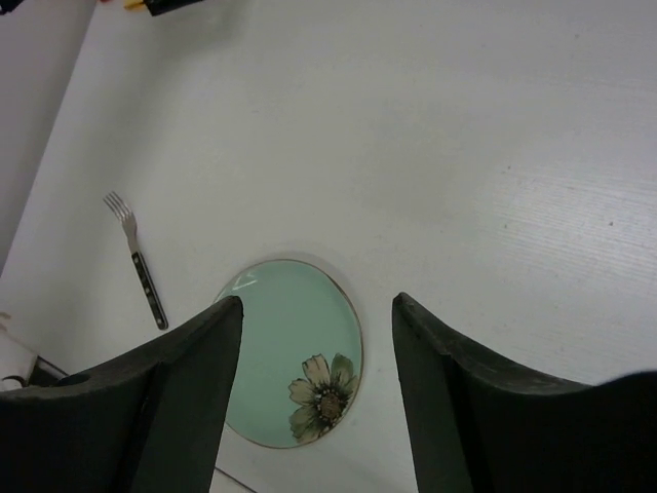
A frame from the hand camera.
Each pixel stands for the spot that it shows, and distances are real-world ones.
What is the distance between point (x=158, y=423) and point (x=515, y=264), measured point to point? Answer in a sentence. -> The segment joining point (x=158, y=423) and point (x=515, y=264) has a length of 36.4 cm.
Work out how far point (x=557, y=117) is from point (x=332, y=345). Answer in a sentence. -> Measured point to point, point (x=557, y=117) and point (x=332, y=345) are 31.6 cm apart.
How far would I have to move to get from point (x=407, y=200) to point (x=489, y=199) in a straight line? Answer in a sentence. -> Measured in 3D, the distance from point (x=407, y=200) to point (x=489, y=199) is 8.1 cm.
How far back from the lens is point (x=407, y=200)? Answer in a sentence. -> Measured from the camera, point (x=407, y=200) is 42.6 cm away.
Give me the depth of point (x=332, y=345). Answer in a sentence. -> In camera coordinates, point (x=332, y=345) has a depth of 42.9 cm.
